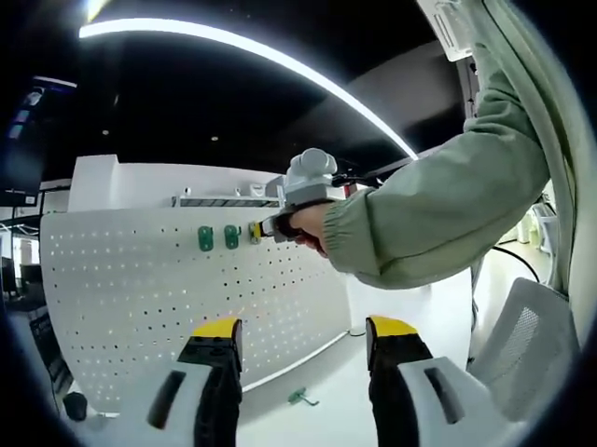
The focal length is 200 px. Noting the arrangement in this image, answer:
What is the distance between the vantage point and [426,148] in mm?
3981

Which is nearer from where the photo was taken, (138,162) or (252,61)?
(252,61)

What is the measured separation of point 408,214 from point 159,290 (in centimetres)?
34.5

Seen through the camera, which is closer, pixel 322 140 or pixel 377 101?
pixel 377 101

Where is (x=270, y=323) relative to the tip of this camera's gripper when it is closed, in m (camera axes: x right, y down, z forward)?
(-0.062, 0.144, 0.242)

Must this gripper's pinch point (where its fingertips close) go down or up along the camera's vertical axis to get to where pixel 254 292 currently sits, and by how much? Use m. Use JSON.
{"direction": "down", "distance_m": 0.074}

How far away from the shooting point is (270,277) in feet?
1.281

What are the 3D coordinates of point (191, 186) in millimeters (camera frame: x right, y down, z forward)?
(-1647, -619, 2563)

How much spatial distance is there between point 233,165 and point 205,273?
3140mm

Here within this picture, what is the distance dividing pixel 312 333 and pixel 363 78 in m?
2.817

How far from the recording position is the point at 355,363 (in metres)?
0.348

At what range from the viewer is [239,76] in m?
1.670

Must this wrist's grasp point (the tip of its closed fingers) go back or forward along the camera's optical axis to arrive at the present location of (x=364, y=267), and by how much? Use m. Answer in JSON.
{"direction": "forward", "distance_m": 0.058}

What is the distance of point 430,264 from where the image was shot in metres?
0.146

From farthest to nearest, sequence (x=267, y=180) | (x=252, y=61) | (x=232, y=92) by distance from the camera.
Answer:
(x=267, y=180)
(x=232, y=92)
(x=252, y=61)

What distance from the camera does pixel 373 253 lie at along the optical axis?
170mm

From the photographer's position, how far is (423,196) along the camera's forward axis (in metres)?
0.134

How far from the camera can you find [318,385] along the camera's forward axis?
0.294m

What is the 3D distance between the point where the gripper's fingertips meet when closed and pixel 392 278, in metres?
0.102

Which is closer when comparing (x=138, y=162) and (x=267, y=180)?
(x=138, y=162)

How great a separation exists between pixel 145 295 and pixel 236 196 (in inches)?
95.49

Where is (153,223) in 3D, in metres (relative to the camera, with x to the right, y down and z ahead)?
(-0.240, -0.007, 0.252)

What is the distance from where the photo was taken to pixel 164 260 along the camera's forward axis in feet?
0.842

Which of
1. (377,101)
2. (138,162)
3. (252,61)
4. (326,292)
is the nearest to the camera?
(326,292)

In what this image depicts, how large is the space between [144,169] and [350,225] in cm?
311.8

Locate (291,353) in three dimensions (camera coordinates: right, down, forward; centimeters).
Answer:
(-2.5, 28.2, 38.1)

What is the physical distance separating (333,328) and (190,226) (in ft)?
1.419
